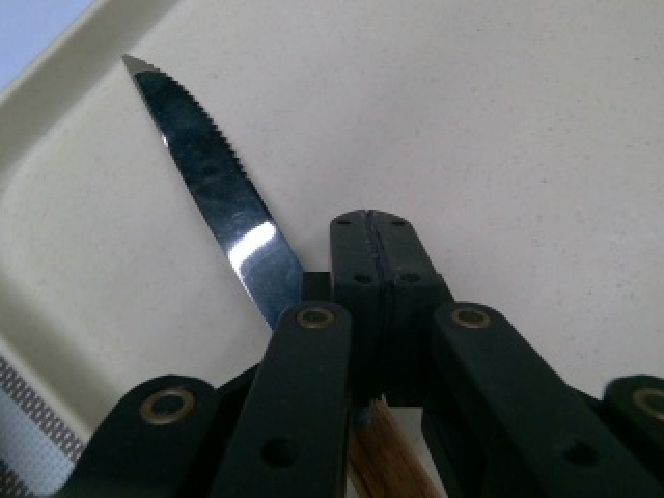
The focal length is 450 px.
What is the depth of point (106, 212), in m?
0.12
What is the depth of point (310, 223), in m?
0.12
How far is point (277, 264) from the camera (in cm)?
11.0
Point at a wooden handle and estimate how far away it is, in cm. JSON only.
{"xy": [386, 472], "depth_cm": 8.4}
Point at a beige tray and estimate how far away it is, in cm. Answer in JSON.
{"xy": [548, 127], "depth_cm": 11.9}
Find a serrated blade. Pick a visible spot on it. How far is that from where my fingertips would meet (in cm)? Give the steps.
Where the fingertips would meet: pixel (374, 278), depth ≈ 11.4 cm
Serrated blade: pixel (254, 245), depth ≈ 11.3 cm
Forward = object depth - fingertip depth = 11.3 - 11.4 = -0.1 cm
Right of the fingertips ≈ -3.0 cm
Down from the fingertips ≈ -0.8 cm
Distance = √(forward² + right² + down²) = √((-0.1)² + (-3.0)² + (-0.8)²) = 3.1 cm
